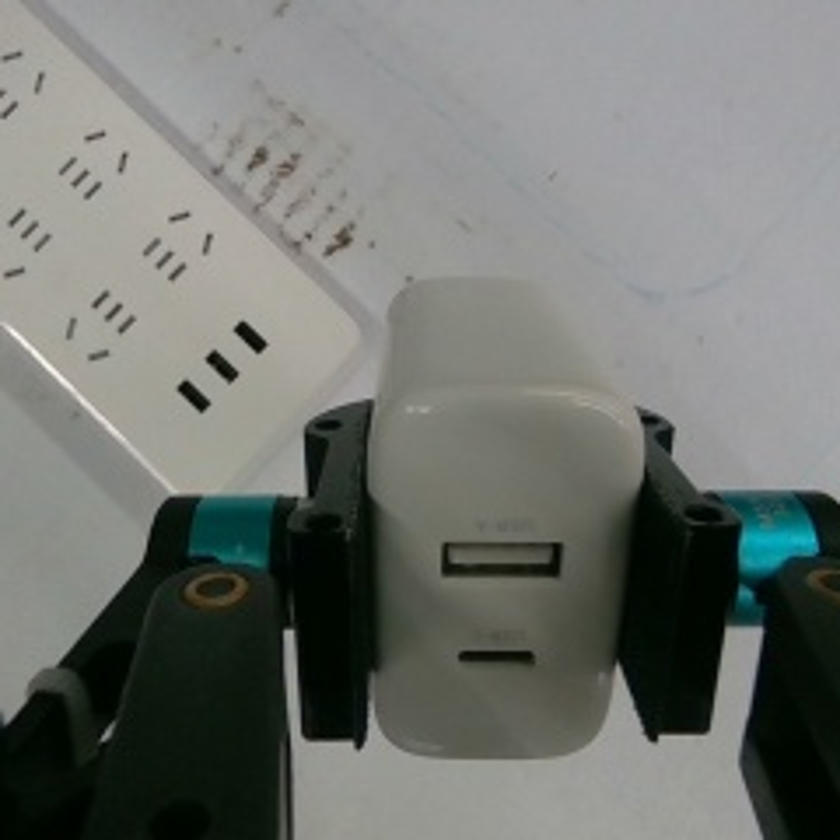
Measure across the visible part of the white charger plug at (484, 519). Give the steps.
True size ≈ 2.9 cm
Opposite edges: (376, 519), (631, 519)
Size in the image = 631 - 376 = 255 px
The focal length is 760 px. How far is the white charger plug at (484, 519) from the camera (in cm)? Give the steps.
Distance from the camera = focal length * true size / size in the image = 760 * 2.9 / 255 = 8.6 cm
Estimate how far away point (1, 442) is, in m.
0.28
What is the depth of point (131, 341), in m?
0.26
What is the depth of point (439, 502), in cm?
8.6
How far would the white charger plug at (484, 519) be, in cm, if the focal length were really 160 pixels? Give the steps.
Distance from the camera = focal length * true size / size in the image = 160 * 2.9 / 255 = 1.8 cm
